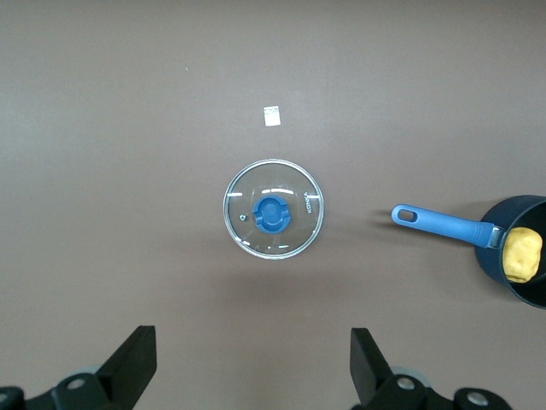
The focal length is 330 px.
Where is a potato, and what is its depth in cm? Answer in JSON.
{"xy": [522, 255], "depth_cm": 49.6}
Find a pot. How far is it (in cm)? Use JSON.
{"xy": [495, 269], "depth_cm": 50.7}
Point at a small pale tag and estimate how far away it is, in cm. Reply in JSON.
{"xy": [273, 115], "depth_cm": 54.7}
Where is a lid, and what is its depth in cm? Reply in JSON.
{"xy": [294, 227], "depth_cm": 57.1}
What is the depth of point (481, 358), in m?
0.584
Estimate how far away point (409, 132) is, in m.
0.541
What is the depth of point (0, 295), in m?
0.612
